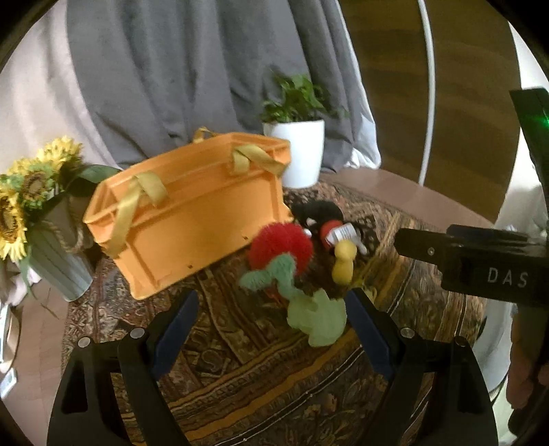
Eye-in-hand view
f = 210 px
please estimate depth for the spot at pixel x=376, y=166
0.560 m
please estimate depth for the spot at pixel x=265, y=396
0.153 m
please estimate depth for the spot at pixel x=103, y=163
0.336 m
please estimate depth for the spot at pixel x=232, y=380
0.167 m
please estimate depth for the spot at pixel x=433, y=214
0.354 m
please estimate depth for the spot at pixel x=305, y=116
0.408 m
